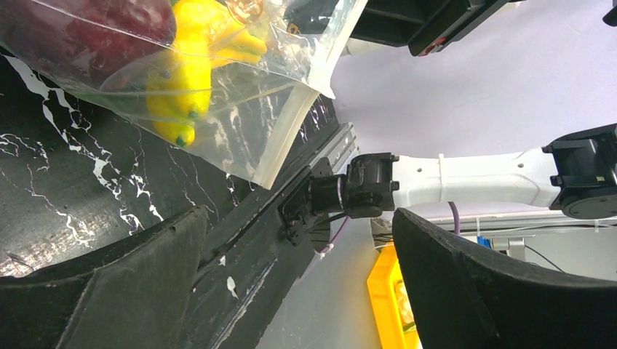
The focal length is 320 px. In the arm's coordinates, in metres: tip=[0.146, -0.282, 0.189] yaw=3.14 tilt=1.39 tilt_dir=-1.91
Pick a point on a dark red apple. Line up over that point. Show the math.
Dark red apple: pixel (78, 39)
Going straight down, the gripper lands at: (91, 237)
Error right in the image ≈ -0.081 m
Error up in the image ≈ 0.066 m
Image right, in the arm's axes = (cos(yaw), sin(yaw)) = (cos(3.14), sin(3.14)) = (-1.000, 0.002)
Image up, in the arm's axes = (-sin(yaw), cos(yaw)) = (-0.002, -1.000)
Move = error right · image right + error up · image up = -0.081 · (-1.000, 0.002) + 0.066 · (-0.002, -1.000) = (0.081, -0.066) m
Goal = tip + move = (0.146, -0.282) + (0.081, -0.066) = (0.227, -0.348) m
Length of the move = √(0.081² + (-0.066)²) = 0.104 m
Lined up to begin with (within 0.02 m)? 0.104 ≥ 0.02, so no
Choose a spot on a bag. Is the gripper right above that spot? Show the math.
Bag: pixel (204, 68)
Going straight down, the gripper lands at: (91, 237)
Error right in the image ≈ -0.033 m (measured in the arm's xy plane; from this camera angle, the point appears right of the landing spot)
Error up in the image ≈ 0.074 m
Image right, in the arm's axes = (cos(yaw), sin(yaw)) = (cos(3.14), sin(3.14)) = (-1.000, 0.002)
Image up, in the arm's axes = (-sin(yaw), cos(yaw)) = (-0.002, -1.000)
Move = error right · image right + error up · image up = -0.033 · (-1.000, 0.002) + 0.074 · (-0.002, -1.000) = (0.033, -0.074) m
Goal = tip + move = (0.146, -0.282) + (0.033, -0.074) = (0.179, -0.356) m
Length of the move = √(0.033² + (-0.074)²) = 0.081 m
Lined up (within 0.02 m)? 0.081 ≥ 0.02, so no
